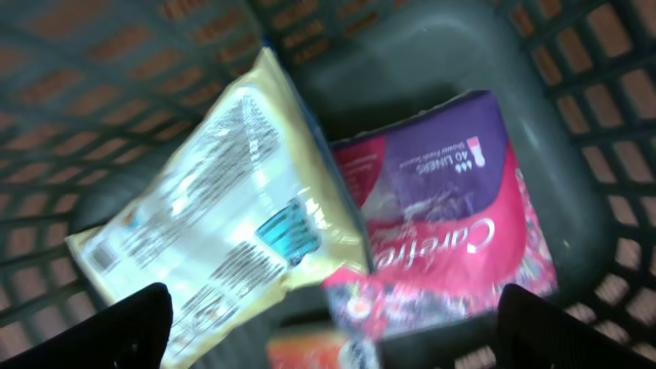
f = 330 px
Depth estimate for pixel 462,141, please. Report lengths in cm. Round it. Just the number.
18

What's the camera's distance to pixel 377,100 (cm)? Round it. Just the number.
24

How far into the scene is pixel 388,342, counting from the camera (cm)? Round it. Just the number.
24

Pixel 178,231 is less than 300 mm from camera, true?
Yes.

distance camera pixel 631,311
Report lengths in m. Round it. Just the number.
0.20

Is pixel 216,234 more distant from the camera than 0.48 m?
No.

